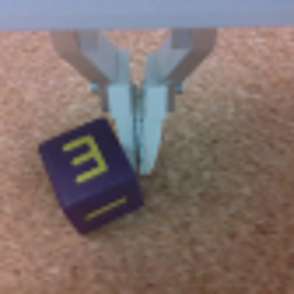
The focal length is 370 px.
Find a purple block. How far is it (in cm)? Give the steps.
Location: (92, 180)
Endpoints: (58, 191), (124, 158)
Size in pixels = √((124 − 58)² + (191 − 158)²) = 74 px
Physical size ≈ 2.9 cm
Distance from the camera = focal length × physical size / size in pixels = 370 × 2.9 / 74 = 14.5 cm
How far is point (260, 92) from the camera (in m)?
0.217
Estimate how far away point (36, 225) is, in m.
0.184
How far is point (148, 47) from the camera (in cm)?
24.0
